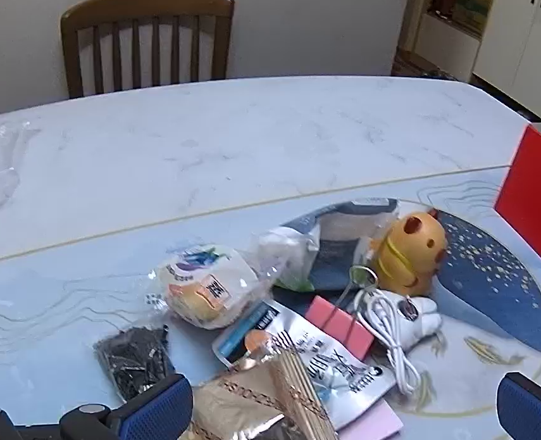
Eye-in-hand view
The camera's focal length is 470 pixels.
Q1. Find the small dark packet and give the pixel.
A1. (x=134, y=363)

Q2. What's the distance to point (x=174, y=54) from the camera position?
A2. 123.8 cm.

Q3. At which pixel can you see the table, and how far away, in centimeters?
A3. (x=223, y=140), 54.9 cm

Q4. Point to the gold foil pouch, then give the depth in centimeters.
A4. (x=249, y=423), 23.0 cm

